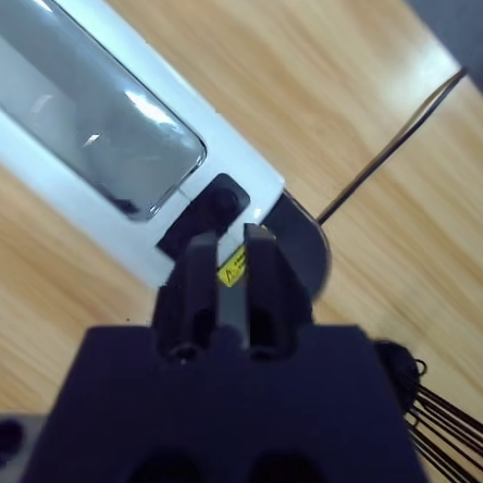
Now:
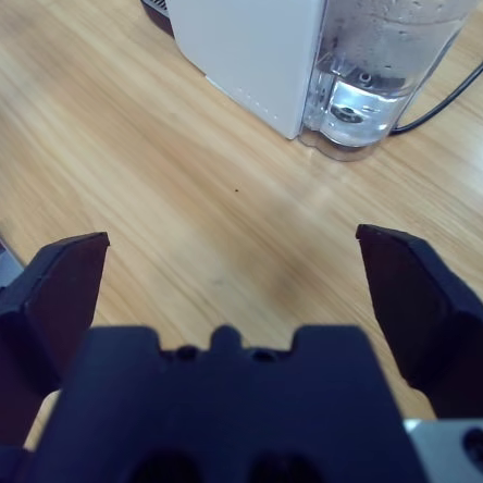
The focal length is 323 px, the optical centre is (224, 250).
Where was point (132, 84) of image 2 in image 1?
[7, 201]
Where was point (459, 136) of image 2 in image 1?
hidden
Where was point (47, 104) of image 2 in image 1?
out of view
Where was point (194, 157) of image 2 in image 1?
[85, 287]
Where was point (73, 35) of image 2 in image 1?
out of view
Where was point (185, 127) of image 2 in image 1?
[73, 256]
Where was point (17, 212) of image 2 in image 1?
out of view
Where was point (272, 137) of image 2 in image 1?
hidden
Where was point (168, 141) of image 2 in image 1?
[57, 272]
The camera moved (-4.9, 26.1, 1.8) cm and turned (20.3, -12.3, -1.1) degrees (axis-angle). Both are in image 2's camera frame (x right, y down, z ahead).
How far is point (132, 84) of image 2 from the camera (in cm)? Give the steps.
Match in image 1: (7, 201)
Lens distortion: small
With the camera's turn undone = (7, 201) rotated by (-20.3, 12.3, 1.1) degrees = (95, 313)
Parallax in y = 313 - 84 = 229 px
Pixels from centre = 313 - 250 = 63 px
Depth = (focal length * move down - pixels from centre * move ahead) / parallax = (323 * 26.1 - 63 * 1.8) / 229 = (8430.3 - 113.4) / 229 = 8316.9 / 229 = 36.3 cm
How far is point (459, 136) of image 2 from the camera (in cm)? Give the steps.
Match in image 1: hidden, so can't triangulate
Depth: about 30.8 cm
